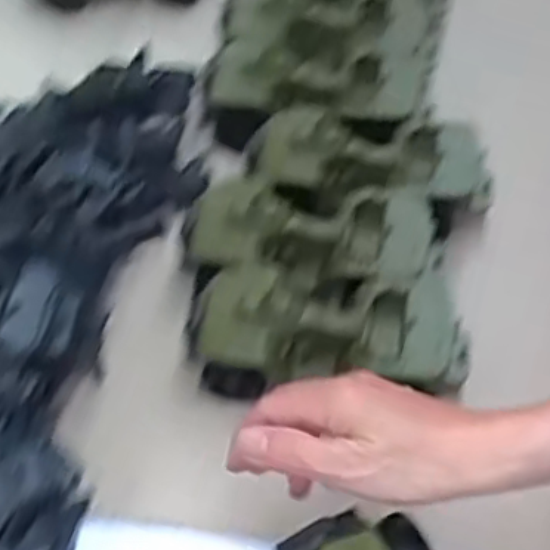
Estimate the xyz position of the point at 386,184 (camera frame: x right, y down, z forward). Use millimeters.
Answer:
(88, -71, 663)

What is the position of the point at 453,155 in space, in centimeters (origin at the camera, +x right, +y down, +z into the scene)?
(13.8, -9.2, 64.9)

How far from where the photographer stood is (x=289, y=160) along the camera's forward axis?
644 millimetres

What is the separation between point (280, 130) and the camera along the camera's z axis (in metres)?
0.658

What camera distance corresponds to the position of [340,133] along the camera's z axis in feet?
2.140

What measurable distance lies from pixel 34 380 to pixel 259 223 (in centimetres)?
18.2

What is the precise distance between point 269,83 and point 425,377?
28.6cm

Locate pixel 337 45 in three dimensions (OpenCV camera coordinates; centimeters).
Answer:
(5.6, -20.3, 75.1)

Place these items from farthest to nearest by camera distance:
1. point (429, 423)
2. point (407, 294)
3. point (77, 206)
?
point (77, 206) > point (407, 294) > point (429, 423)

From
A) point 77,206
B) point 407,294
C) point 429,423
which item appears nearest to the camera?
point 429,423

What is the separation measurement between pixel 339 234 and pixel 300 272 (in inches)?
1.61

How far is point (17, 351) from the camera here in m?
0.557

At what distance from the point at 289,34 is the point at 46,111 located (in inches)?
8.47

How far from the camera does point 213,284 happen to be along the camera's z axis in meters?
0.604

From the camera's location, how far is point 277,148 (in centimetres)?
65.1

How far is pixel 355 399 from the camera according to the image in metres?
0.402

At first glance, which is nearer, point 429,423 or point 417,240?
point 429,423

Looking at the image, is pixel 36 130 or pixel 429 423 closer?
pixel 429 423

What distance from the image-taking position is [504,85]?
103.0 centimetres

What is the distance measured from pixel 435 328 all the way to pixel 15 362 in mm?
273

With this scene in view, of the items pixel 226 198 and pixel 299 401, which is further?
pixel 226 198

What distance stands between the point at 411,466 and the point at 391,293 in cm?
22.0

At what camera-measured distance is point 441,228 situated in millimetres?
650
